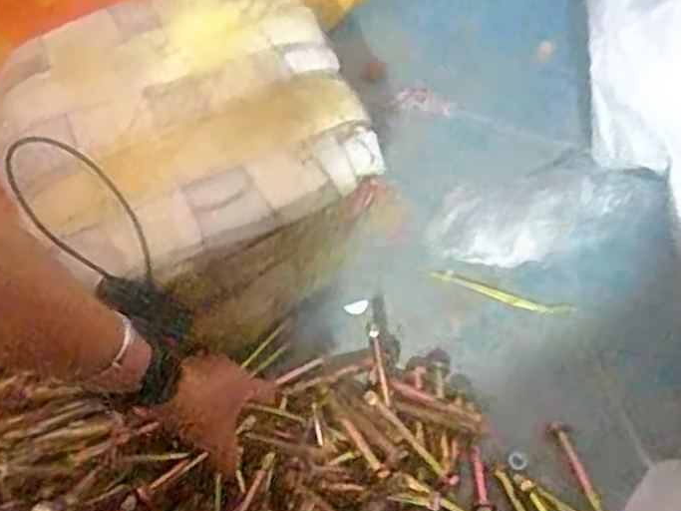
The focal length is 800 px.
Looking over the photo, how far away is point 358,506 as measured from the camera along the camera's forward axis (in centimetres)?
64.1

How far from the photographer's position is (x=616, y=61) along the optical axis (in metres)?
0.768

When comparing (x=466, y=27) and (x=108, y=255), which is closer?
(x=108, y=255)

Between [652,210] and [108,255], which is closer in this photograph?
[108,255]

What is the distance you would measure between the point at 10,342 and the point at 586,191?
548 millimetres

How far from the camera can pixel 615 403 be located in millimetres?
716

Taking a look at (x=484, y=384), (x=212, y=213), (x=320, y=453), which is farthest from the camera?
(x=484, y=384)

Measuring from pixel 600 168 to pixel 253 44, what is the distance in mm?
359

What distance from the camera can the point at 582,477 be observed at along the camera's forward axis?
0.685m

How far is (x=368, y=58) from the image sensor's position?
2.907 feet

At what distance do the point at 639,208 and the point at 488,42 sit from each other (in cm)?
39.3

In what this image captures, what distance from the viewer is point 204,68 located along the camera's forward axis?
0.659 metres

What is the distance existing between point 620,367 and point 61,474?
1.610 feet

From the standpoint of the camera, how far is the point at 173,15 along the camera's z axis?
0.691 m

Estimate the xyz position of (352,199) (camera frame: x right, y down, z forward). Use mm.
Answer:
(9, -47, 669)

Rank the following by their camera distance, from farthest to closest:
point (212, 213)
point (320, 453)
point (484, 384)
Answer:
point (484, 384)
point (320, 453)
point (212, 213)

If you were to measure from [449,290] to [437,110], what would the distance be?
0.211 metres

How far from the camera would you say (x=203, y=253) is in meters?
0.612

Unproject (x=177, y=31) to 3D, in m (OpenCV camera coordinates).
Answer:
(-0.140, -0.191, 0.681)

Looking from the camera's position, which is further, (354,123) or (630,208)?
(630,208)

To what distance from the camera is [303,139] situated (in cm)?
62.3

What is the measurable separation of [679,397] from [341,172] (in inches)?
14.15

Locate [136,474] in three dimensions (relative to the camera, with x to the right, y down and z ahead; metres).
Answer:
(-0.159, 0.170, 0.601)
